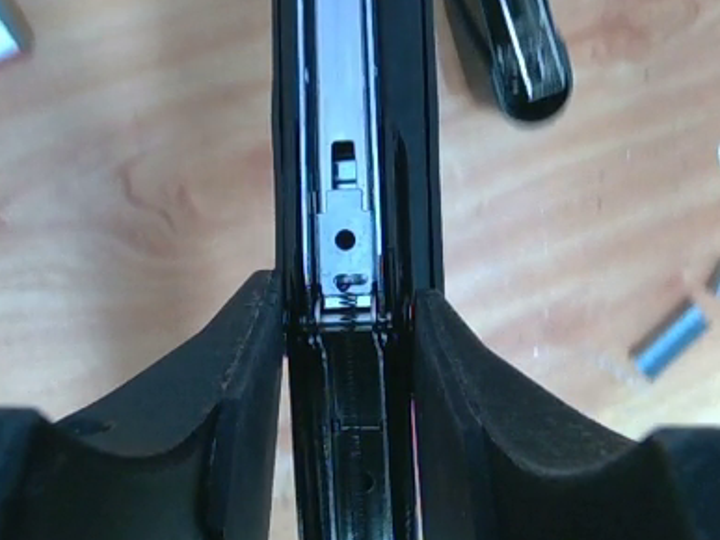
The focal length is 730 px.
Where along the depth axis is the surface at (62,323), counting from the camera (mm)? It's roughly 232 millimetres from the lens.
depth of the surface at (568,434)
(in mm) Looks like 77 millimetres.
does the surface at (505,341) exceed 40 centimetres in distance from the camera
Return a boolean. false
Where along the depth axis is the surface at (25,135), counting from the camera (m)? The depth is 0.214 metres.
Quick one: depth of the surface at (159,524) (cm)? It's about 5.6 centimetres away.
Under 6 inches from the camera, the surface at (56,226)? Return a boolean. false
